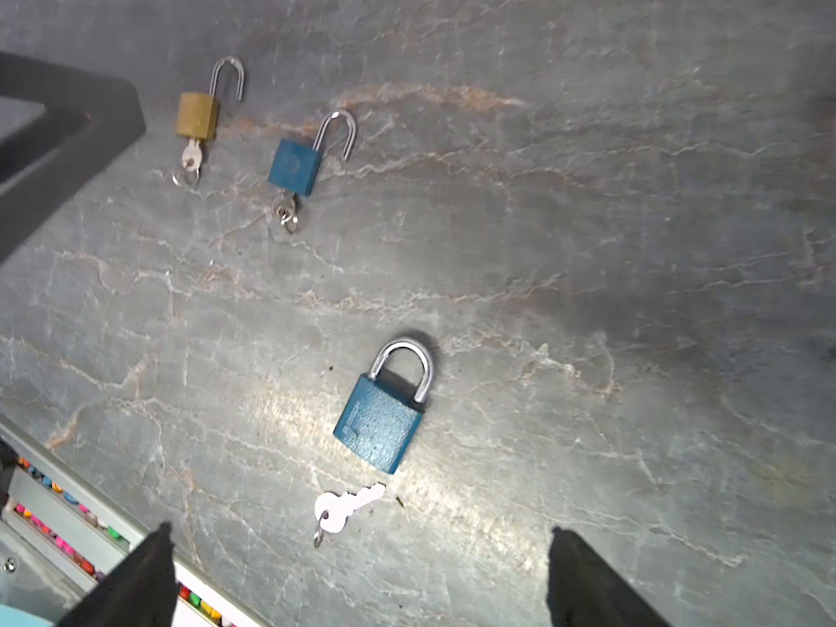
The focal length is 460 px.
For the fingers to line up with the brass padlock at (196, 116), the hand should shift 96 millimeters left.
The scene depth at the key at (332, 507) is 252 millimeters.
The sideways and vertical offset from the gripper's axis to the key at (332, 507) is 13 millimeters left and 123 millimeters down.
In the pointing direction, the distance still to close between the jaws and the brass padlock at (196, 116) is 233 millimeters.
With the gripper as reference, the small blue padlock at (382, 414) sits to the right.
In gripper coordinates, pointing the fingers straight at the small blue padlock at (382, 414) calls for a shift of 14 millimeters right and 67 millimeters down.
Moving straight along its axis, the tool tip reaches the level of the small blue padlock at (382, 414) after 119 millimeters.
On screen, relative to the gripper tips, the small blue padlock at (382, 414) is higher.
